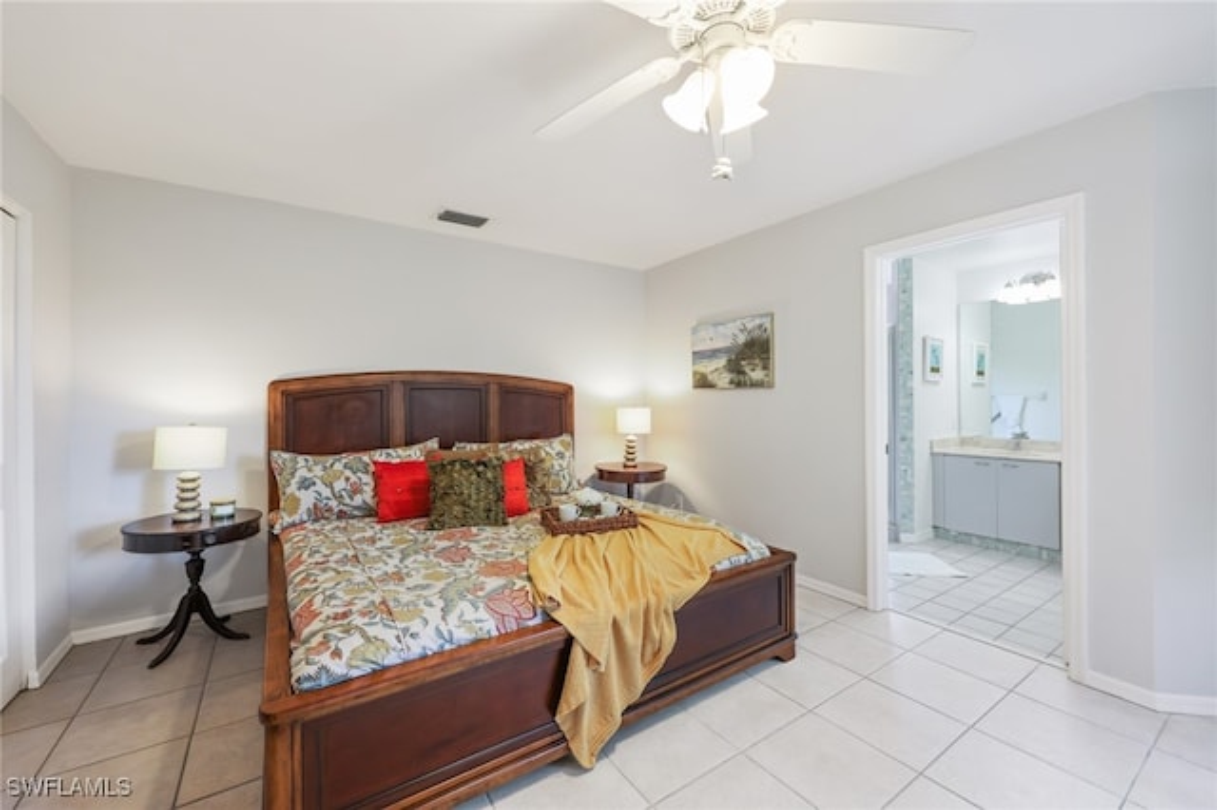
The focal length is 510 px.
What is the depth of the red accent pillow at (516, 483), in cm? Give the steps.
Opposite edges: (511, 458), (518, 516)
Actual size: about 35.0 cm
Size in the image = sqrt((518 - 511)^2 + (516 - 458)^2) = 58 px
Depth = focal length * actual size / size in the image = 510 * 35.0 / 58 = 307.8 cm
